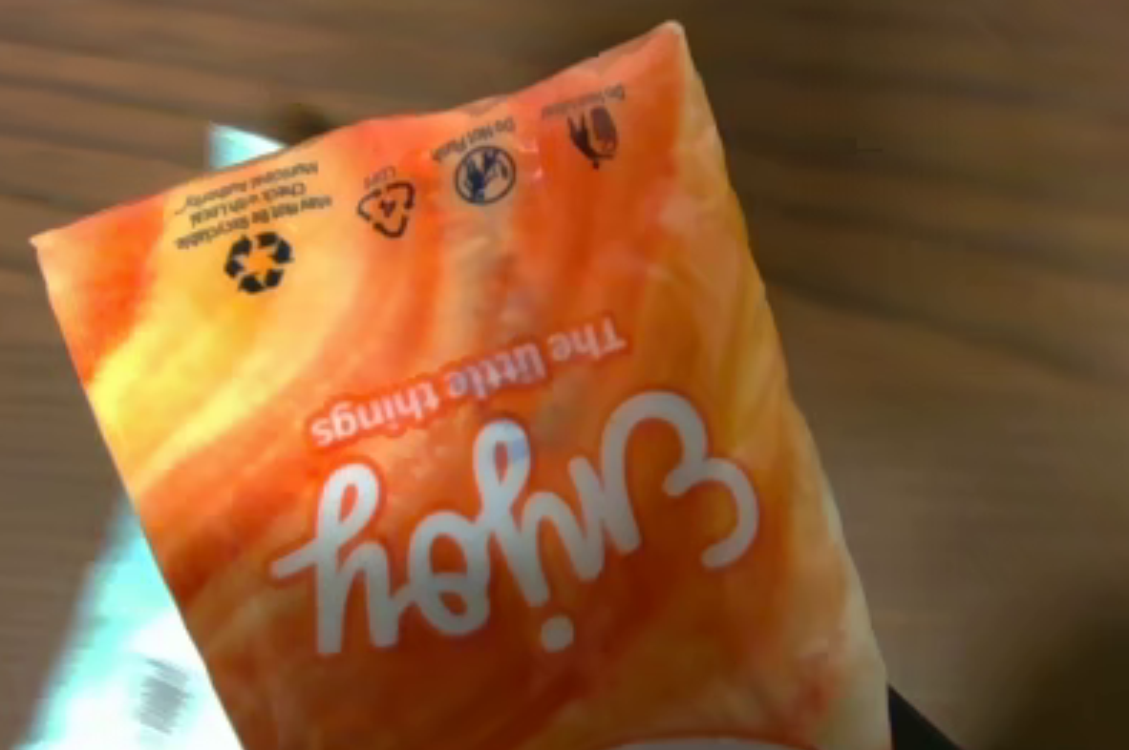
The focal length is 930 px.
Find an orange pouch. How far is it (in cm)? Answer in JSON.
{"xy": [422, 333], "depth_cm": 6.7}
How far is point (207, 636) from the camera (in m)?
0.065
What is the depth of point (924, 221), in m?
0.185
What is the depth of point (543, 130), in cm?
7.1
